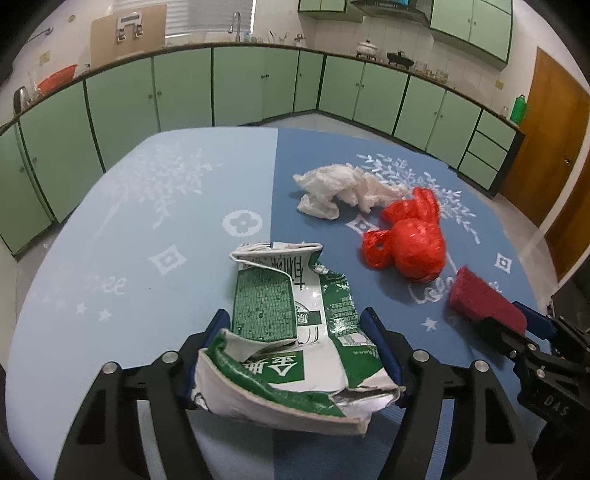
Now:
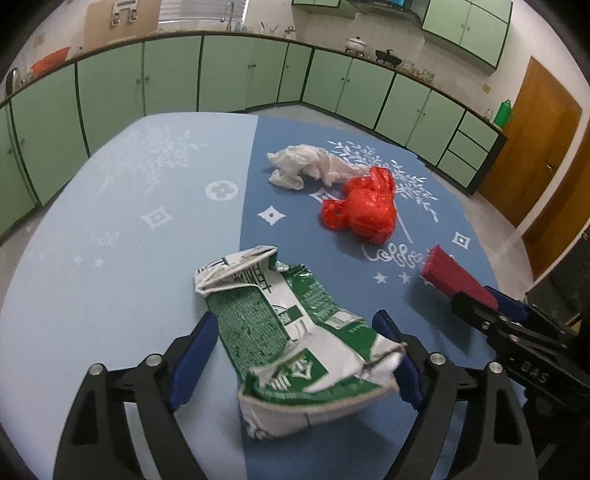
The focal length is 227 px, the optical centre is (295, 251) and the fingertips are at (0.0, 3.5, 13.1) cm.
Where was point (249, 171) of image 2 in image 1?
[273, 197]
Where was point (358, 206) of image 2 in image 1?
[407, 242]
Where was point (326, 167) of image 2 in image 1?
[364, 191]
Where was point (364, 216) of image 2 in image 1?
[415, 255]
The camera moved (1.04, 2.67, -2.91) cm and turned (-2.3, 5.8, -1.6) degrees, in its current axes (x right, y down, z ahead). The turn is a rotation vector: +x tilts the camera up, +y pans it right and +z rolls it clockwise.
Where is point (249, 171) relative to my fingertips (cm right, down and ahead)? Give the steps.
Same point in image 1: (273, 197)
Lens distortion: too large to triangulate
Estimated depth ≈ 23.5 cm
Right of the camera ≈ -5.1 cm
Down from the camera ≈ -8.8 cm
From the fingertips = (right, down, depth) - fingertips = (-5.1, -8.8, 23.5) - (0.0, 3.5, 13.1) = (-5.1, -12.3, 10.4) cm
Would closing now pinch that exact spot? no
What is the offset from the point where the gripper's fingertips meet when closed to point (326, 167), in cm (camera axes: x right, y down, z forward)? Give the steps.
Same point in image 1: (364, 191)
Lens distortion: too large to triangulate
Estimated depth ≈ 21.8 cm
Right of the camera ≈ 3.2 cm
Down from the camera ≈ -8.5 cm
From the fingertips = (right, down, depth) - fingertips = (3.2, -8.5, 21.8) - (0.0, 3.5, 13.1) = (3.2, -12.0, 8.7) cm
Would closing now pinch that exact spot? no
